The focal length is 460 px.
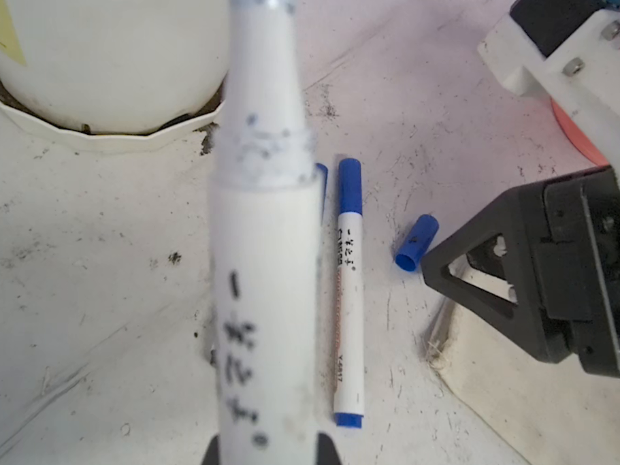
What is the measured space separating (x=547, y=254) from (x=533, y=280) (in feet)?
0.052

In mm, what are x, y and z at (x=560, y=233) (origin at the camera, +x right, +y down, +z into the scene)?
(89, 0, 173)

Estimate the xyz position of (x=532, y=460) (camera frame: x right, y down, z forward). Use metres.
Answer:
(0.118, 0.114, 0.265)

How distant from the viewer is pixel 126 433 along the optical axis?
0.190 meters

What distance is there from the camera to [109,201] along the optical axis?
0.218 m

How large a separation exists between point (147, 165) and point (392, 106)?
173 millimetres

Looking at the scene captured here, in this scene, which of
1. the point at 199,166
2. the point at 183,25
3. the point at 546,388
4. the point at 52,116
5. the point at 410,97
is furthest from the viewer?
the point at 410,97

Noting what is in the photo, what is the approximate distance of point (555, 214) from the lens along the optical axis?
0.173m

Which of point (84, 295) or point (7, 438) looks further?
point (84, 295)

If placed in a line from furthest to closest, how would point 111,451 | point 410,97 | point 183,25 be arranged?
1. point 410,97
2. point 111,451
3. point 183,25

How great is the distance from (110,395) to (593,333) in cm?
18.6

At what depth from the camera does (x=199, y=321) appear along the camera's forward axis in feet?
0.711

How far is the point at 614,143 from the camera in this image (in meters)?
0.180

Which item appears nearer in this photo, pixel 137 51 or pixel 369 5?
pixel 137 51

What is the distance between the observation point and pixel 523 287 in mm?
194

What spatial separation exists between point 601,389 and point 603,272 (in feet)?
0.543

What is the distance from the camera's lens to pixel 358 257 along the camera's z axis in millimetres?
251

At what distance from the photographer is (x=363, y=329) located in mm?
240

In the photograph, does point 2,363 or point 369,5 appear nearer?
point 2,363

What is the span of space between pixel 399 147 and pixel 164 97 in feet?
0.536

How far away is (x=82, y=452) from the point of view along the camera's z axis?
0.595 ft

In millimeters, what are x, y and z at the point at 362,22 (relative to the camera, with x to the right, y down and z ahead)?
(37, -147, 338)

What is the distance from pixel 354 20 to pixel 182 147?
173 mm
